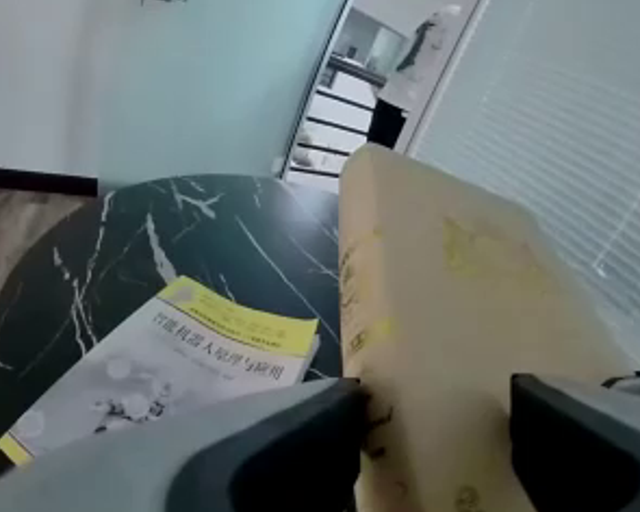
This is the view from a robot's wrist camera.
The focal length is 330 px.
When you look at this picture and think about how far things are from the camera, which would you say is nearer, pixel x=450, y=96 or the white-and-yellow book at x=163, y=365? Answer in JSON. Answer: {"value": "white-and-yellow book at x=163, y=365"}
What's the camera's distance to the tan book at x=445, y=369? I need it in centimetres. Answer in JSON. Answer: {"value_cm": 10.4}
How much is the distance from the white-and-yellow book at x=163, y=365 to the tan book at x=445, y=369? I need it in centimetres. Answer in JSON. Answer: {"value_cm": 28.6}
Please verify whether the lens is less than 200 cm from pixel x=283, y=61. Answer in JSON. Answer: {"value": true}
